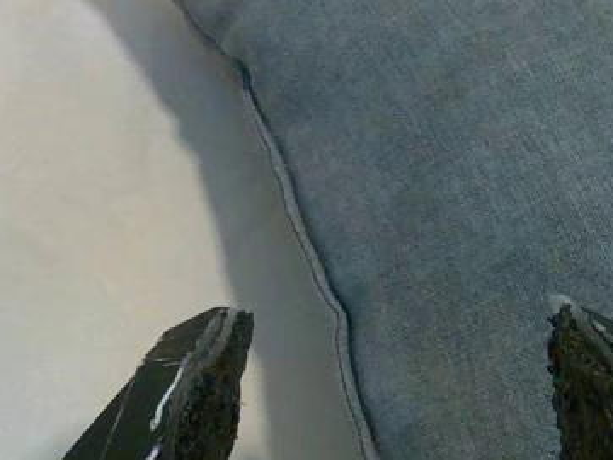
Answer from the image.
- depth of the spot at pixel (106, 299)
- 26.0 cm.
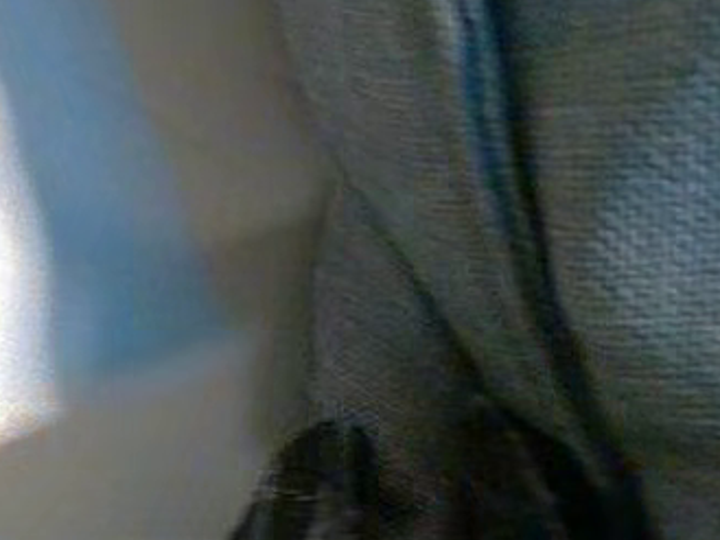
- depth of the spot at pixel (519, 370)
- 8.6 cm.
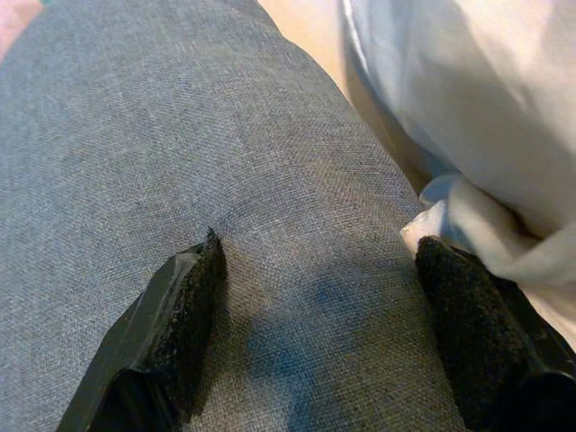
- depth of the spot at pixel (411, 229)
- 10.9 cm.
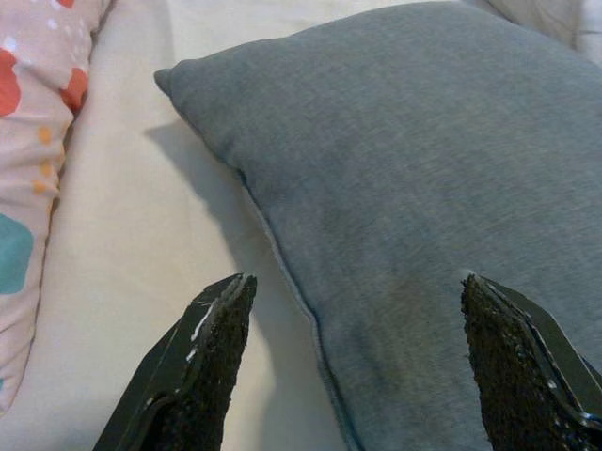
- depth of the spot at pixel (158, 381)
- 6.9 cm.
